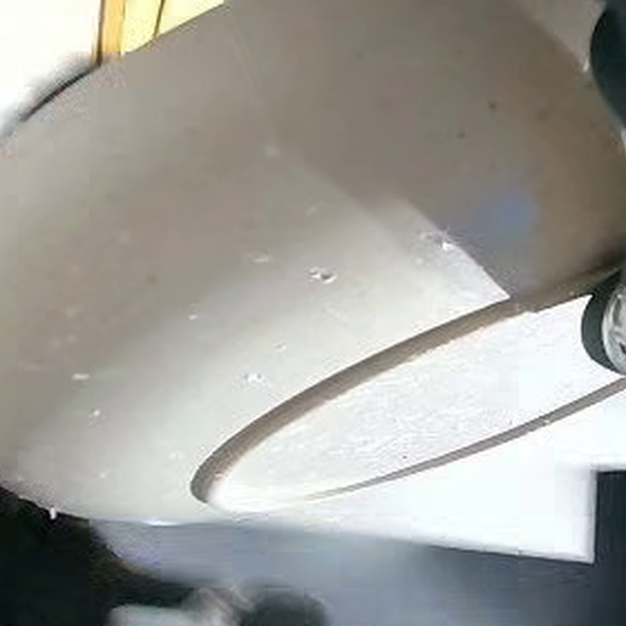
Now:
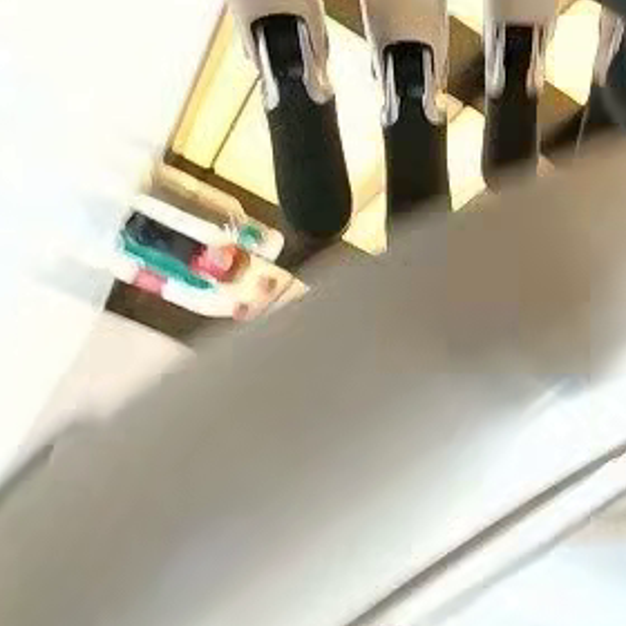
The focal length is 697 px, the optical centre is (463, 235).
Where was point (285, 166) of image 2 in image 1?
moved
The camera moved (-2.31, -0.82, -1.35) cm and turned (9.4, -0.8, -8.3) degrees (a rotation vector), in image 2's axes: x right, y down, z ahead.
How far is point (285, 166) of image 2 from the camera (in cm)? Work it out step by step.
Same point in image 1: it moved, so can't triangulate
Depth ≈ 16.0 cm
